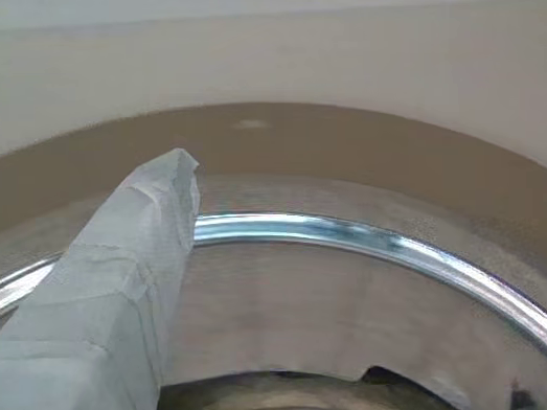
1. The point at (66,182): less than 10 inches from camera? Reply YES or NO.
YES
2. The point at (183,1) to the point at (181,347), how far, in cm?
10.8 centimetres
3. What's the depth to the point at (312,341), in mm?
174 millimetres
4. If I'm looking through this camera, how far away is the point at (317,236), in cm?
18.3 centimetres
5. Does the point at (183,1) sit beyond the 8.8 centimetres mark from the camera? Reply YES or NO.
YES
